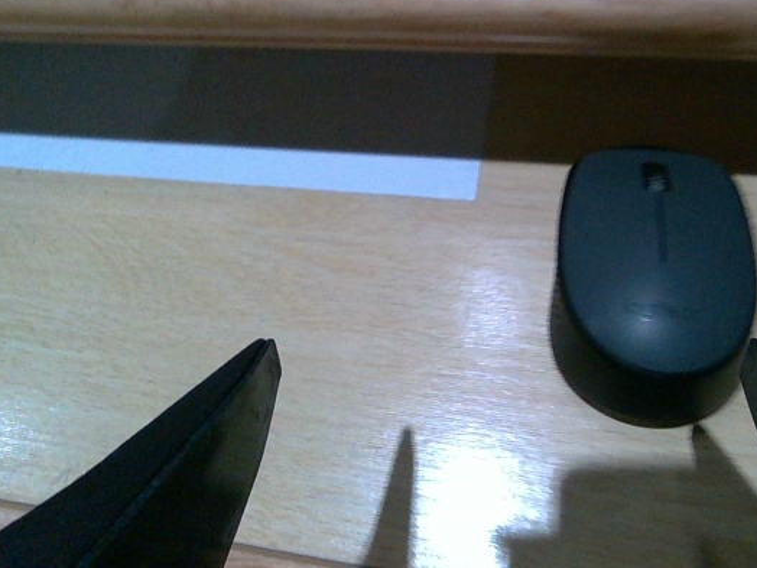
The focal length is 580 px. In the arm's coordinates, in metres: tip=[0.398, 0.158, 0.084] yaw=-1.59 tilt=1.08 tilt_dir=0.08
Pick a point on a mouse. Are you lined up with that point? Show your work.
Mouse: at (655, 281)
Spot straight below the gripper: (524, 447)
Offset right in the picture ≈ 0.040 m
Offset up in the picture ≈ 0.039 m
Picture right, in the arm's axes = (cos(yaw), sin(yaw)) = (cos(-1.59), sin(-1.59)) = (-0.019, -1.000)
Picture up, in the arm's axes = (-sin(yaw), cos(yaw)) = (1.000, -0.019)
Move = offset right × picture right + offset up × picture up = 0.040 × (-0.019, -1.000) + 0.039 × (1.000, -0.019) = (0.038, -0.041) m
Target = tip + move = (0.398, 0.158) + (0.038, -0.041) = (0.436, 0.117) m
Length of the move = √(0.038² + (-0.041)²) = 0.056 m
Lined up (within 0.02 m)? 0.056 ≥ 0.02, so no
